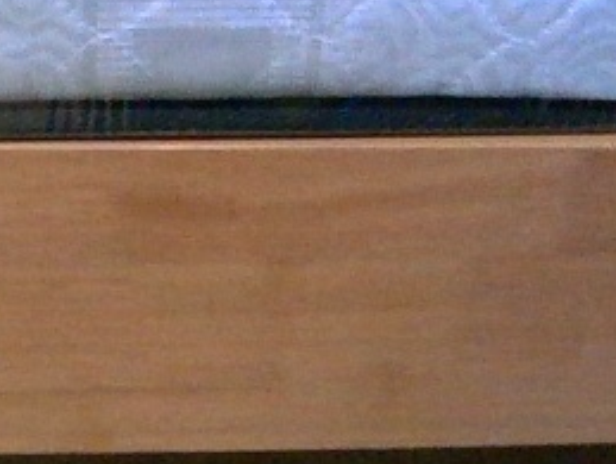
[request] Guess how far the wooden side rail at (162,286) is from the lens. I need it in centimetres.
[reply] 36.8 cm
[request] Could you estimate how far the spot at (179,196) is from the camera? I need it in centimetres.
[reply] 34.8 cm
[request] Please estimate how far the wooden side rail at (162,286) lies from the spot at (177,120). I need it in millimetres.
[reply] 68 mm
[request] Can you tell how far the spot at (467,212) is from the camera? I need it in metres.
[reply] 0.374 m
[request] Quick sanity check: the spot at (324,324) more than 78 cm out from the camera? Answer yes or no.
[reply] No
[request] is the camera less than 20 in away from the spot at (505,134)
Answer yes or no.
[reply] Yes
